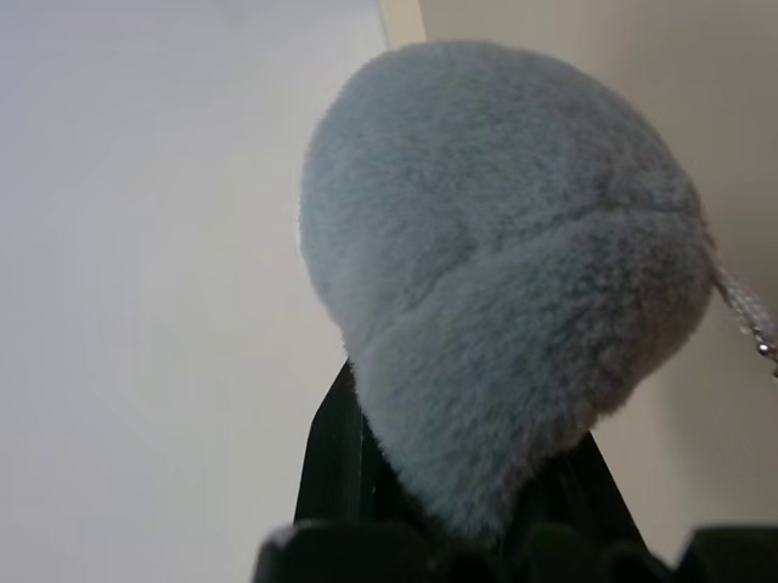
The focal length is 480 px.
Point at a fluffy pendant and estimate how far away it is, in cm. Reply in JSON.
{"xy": [512, 279], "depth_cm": 5.7}
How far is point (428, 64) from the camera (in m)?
0.069
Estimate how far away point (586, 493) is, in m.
0.061
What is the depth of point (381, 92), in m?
0.069
